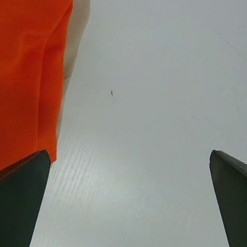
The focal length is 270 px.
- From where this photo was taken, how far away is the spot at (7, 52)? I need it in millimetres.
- The range from the camera to the spot at (7, 52) is 228 mm.
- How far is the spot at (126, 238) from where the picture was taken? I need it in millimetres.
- The image puts the spot at (126, 238) at a depth of 348 mm.
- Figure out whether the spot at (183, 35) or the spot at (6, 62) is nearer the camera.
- The nearer to the camera, of the spot at (6, 62) and the spot at (183, 35), is the spot at (6, 62).
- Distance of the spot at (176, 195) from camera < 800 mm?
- yep
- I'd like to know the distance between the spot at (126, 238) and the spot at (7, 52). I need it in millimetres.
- The 3D distance between the spot at (126, 238) and the spot at (7, 52) comes to 262 mm.
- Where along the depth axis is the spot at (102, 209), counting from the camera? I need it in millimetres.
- From the lens, the spot at (102, 209) is about 334 mm away.
